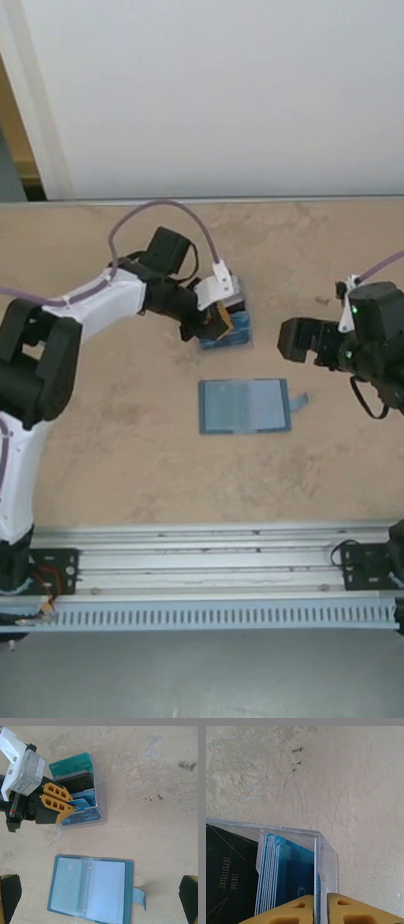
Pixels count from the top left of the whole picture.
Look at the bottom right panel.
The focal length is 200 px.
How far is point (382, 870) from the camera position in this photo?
6.00 inches

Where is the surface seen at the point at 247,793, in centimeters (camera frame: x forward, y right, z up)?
(17.5, -5.0, 2.7)

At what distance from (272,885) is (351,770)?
14.0cm

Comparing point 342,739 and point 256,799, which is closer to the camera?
point 256,799

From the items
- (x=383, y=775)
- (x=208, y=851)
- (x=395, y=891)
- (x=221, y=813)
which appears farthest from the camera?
(x=383, y=775)

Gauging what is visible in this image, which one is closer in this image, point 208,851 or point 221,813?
point 208,851

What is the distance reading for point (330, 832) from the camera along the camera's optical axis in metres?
0.164

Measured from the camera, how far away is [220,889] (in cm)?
9.3

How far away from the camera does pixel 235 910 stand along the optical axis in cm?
9.5

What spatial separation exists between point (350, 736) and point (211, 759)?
141 millimetres

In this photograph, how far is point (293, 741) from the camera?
0.658 ft

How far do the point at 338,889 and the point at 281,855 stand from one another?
65mm

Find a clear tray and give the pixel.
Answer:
(329, 862)

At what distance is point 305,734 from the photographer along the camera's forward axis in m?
0.205

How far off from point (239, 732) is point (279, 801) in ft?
0.291

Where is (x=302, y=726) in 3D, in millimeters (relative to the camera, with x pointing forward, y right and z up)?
(210, -2, 105)

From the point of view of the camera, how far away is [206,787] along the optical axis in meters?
0.175

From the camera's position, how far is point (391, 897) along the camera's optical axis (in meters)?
0.144
